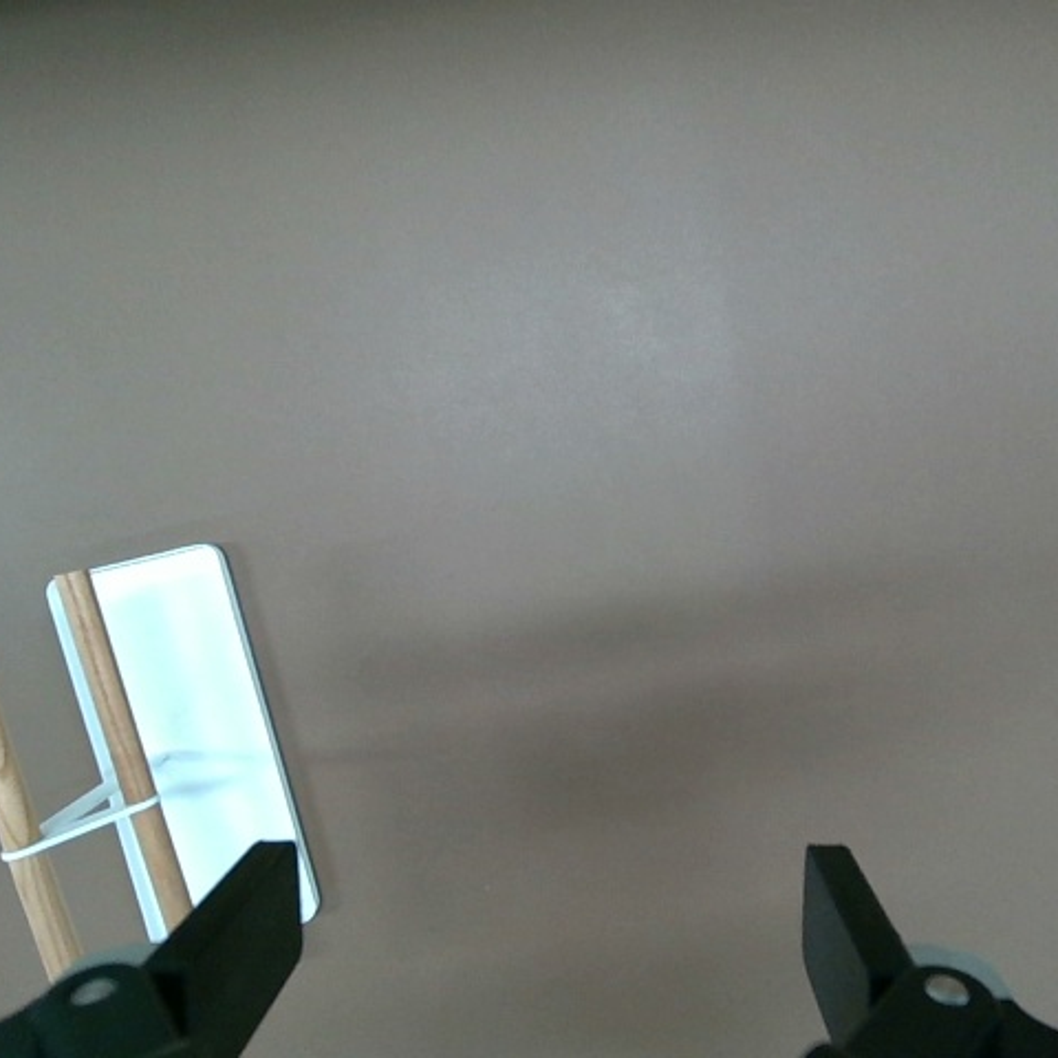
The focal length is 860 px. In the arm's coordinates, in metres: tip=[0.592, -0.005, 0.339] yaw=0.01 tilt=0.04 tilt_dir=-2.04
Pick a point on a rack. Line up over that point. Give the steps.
Rack: pixel (188, 686)
Spot straight below the gripper: (603, 573)
Error right in the picture ~ -0.253 m
Error up in the picture ~ -0.064 m
Picture right, in the arm's axes = (cos(yaw), sin(yaw)) = (cos(0.01), sin(0.01)) = (1.000, 0.010)
Picture up, in the arm's axes = (-sin(yaw), cos(yaw)) = (-0.010, 1.000)
Move = error right * picture right + error up * picture up = -0.253 * (1.000, 0.010) + (-0.064) * (-0.010, 1.000) = (-0.252, -0.067) m
New position = tip + move = (0.592, -0.005) + (-0.252, -0.067) = (0.340, -0.072) m
Distance to move = sqrt((-0.252)**2 + (-0.067)**2) = 0.261 m
Already lined up (within 0.02 m)? 0.261 >= 0.02, so no
